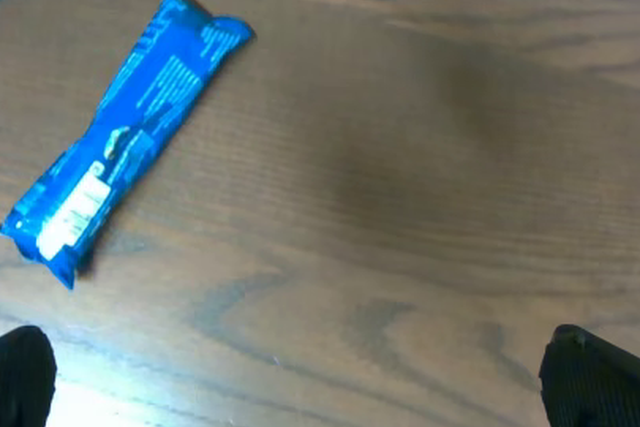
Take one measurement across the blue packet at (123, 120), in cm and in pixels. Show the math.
Real span ≈ 16.7 cm
Edge pixels: (26, 257), (203, 10)
Apparent span = sqrt((203 - 26)^2 + (257 - 10)^2) = 304 px
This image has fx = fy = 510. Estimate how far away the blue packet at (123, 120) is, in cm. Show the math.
Distance = focal length * real span / apparent span = 510 * 16.7 / 304 = 28.0 cm
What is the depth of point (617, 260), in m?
0.33
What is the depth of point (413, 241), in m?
0.32
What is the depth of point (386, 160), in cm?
32.7
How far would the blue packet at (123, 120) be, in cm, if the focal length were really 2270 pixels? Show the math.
Distance = focal length * real span / apparent span = 2270 * 16.7 / 304 = 124.7 cm
